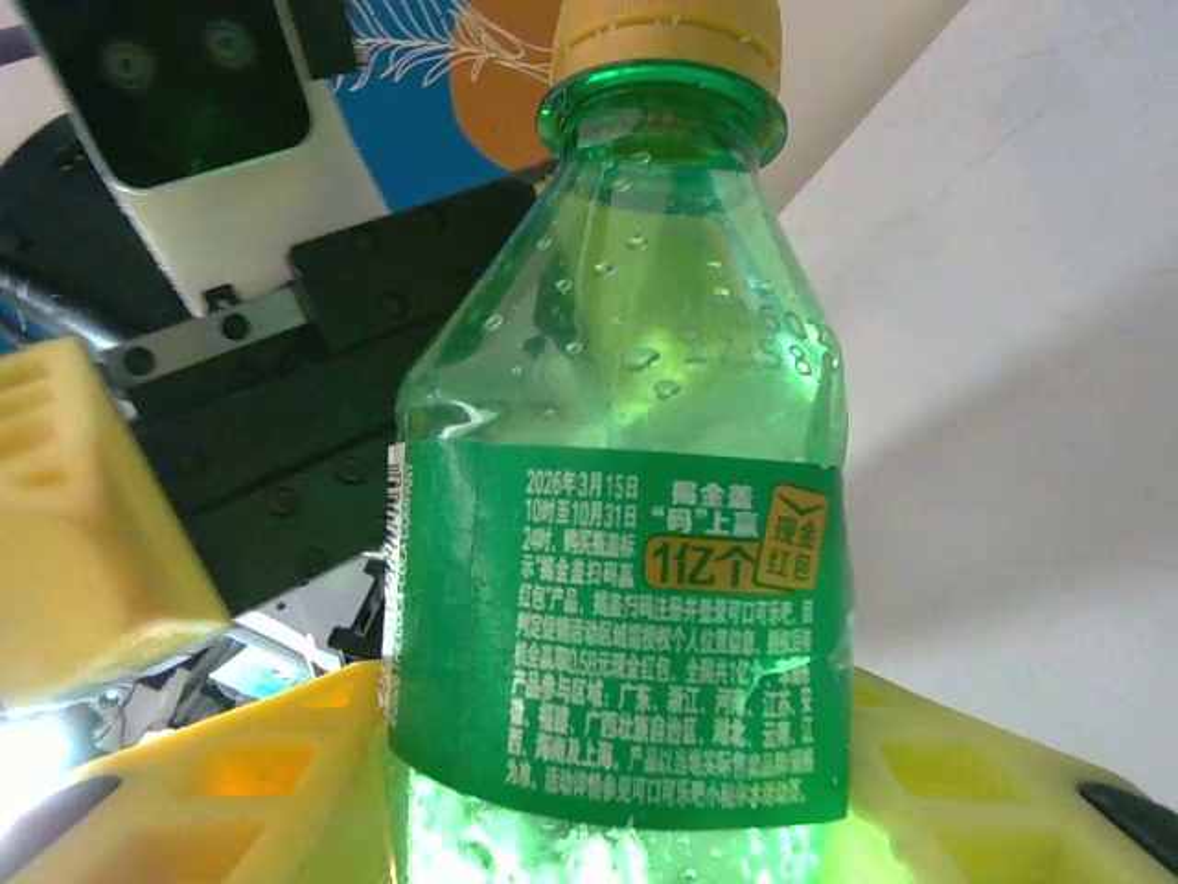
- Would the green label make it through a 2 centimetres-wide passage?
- No.
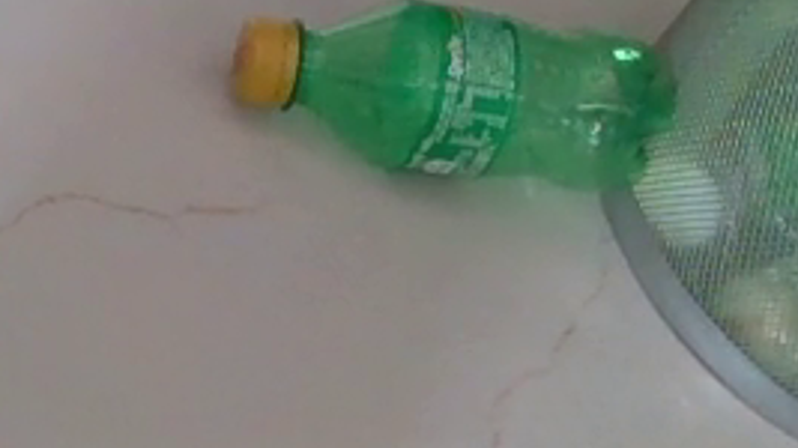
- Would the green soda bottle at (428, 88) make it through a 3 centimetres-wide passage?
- No.
